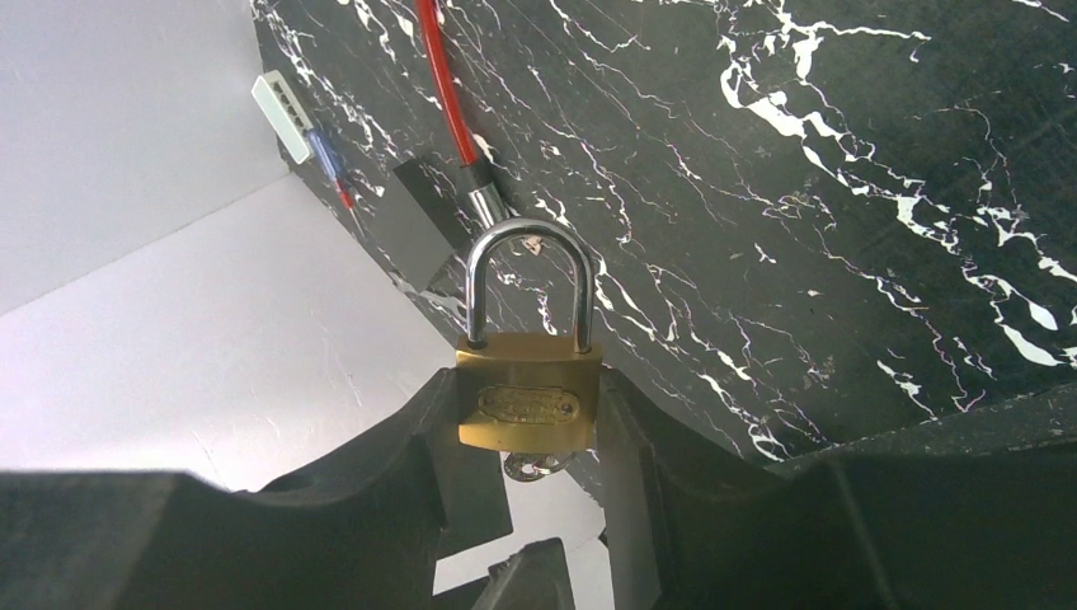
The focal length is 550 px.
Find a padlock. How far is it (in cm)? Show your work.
Position in the image: (525, 371)
Edge pixels: (462, 336), (589, 336)
Size in pixels = 589 − 462 = 127 px
Real size ≈ 3.2 cm
Distance = focal length × real size ÷ size in pixels = 550 × 3.2 ÷ 127 = 13.9 cm
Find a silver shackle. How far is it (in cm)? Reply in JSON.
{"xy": [521, 228], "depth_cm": 14.0}
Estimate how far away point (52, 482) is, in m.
0.034
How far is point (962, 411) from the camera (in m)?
0.292
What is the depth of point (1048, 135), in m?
0.203
